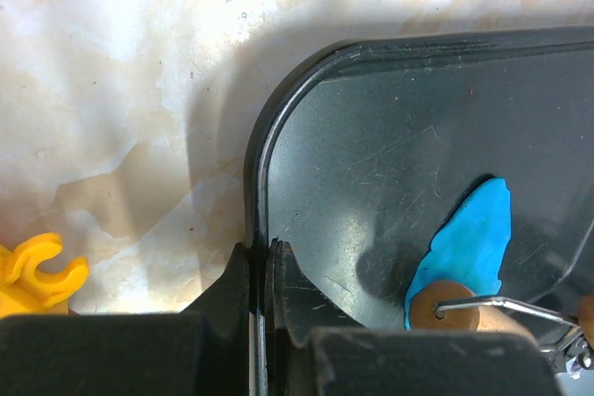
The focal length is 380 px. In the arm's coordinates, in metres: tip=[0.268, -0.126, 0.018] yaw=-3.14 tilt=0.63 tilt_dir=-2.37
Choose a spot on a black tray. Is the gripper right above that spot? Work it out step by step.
Black tray: at (400, 118)
Where the gripper would land: (260, 245)
Error right in the picture ≈ 0.063 m
Error up in the picture ≈ 0.045 m
Picture right, in the arm's axes = (cos(yaw), sin(yaw)) = (cos(-3.14), sin(-3.14)) = (-1.000, -0.002)
Picture up, in the arm's axes = (-sin(yaw), cos(yaw)) = (0.002, -1.000)
Move = error right · picture right + error up · picture up = 0.063 · (-1.000, -0.002) + 0.045 · (0.002, -1.000) = (-0.063, -0.045) m
New position = tip + move = (0.268, -0.126) + (-0.063, -0.045) = (0.205, -0.171) m
Length of the move = √((-0.063)² + (-0.045)²) = 0.077 m
Lined up (within 0.02 m)? 0.077 ≥ 0.02, so no
